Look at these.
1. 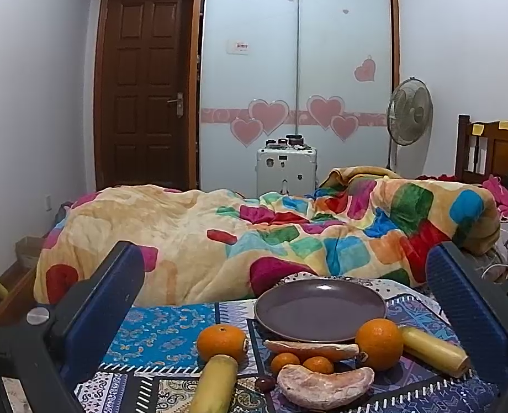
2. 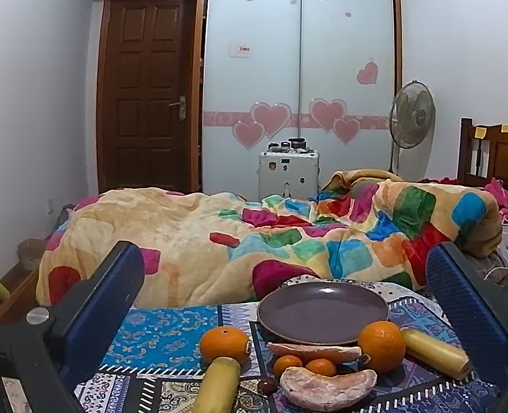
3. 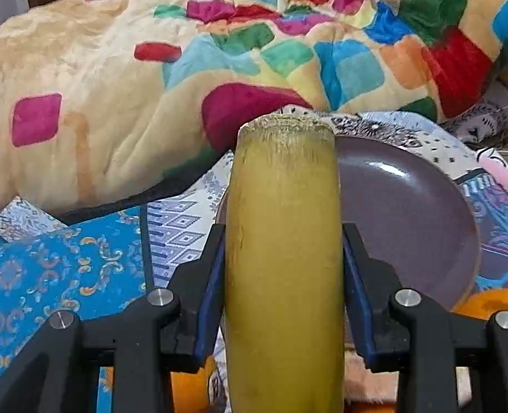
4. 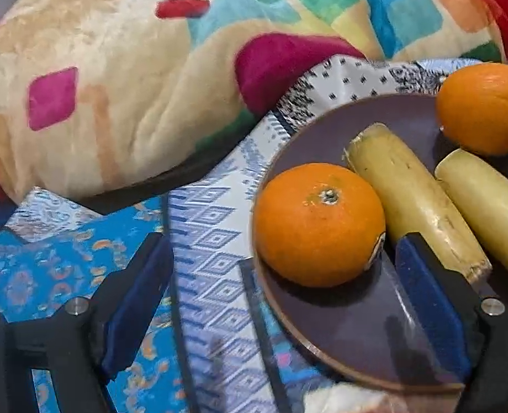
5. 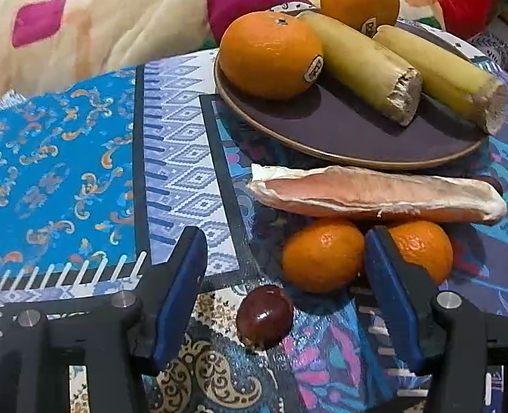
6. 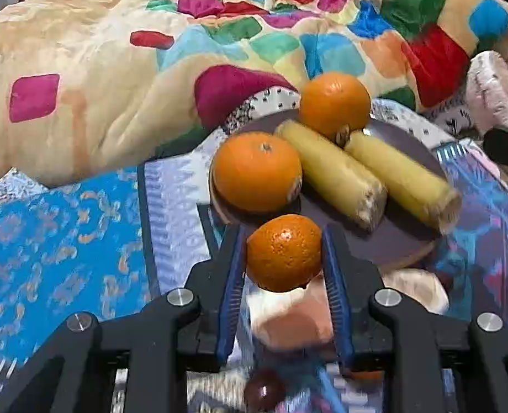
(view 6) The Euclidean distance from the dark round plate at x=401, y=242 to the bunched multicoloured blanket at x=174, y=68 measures 0.37 metres.
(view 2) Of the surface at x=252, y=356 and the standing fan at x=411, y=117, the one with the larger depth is the standing fan at x=411, y=117.
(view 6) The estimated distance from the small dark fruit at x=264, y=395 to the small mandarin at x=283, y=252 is 0.10 metres.
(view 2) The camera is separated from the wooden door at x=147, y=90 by 2.70 metres.
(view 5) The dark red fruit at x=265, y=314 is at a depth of 0.13 metres.
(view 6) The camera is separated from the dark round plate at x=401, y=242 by 0.22 metres.
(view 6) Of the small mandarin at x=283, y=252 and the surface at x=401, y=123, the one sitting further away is the surface at x=401, y=123.
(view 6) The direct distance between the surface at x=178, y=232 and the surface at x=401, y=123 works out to 0.25 metres.
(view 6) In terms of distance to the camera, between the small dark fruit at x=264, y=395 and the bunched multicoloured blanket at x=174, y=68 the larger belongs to the bunched multicoloured blanket.
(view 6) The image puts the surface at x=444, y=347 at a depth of 0.06 metres.
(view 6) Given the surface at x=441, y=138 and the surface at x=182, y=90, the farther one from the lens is the surface at x=182, y=90.
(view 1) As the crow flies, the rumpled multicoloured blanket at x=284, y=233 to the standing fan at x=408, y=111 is 1.39 metres.
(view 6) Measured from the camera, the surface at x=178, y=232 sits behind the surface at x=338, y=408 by 0.09 metres.
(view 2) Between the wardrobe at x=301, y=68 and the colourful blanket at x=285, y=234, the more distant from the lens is the wardrobe.
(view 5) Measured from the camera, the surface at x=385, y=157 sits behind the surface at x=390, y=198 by 0.04 metres.
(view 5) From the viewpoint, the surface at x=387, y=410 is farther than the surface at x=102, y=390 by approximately 0.05 metres.
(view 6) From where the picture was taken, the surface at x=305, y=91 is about 0.28 metres away.
